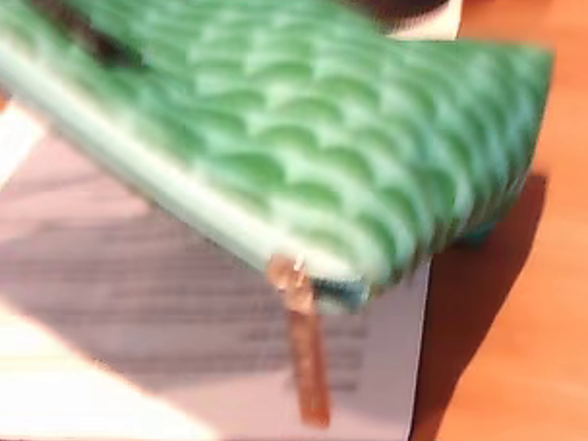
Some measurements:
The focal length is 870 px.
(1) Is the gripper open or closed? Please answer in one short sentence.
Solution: It cannot be determined from this photo whether the gripper is open or closed.
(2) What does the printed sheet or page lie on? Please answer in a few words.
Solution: The orange-brown surface
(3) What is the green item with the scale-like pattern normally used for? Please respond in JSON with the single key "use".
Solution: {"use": "holding and carrying small items"}
(4) quick q: the zip bag at (x=271, y=113) under 12 cm from the cam?
Solution: no
